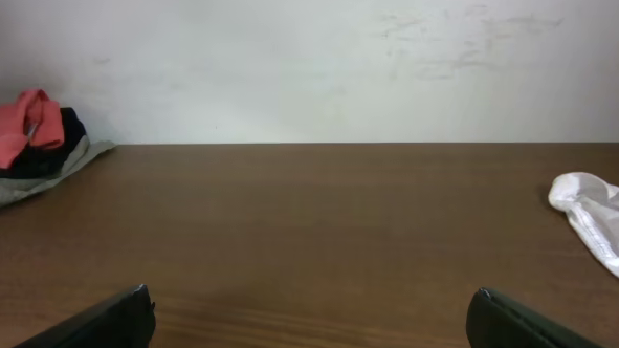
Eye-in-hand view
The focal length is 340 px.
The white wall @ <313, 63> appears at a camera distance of 57.7 cm.
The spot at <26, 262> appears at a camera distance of 39.9 cm.
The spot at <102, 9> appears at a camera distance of 60.0 cm.
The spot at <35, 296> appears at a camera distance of 34.8 cm.
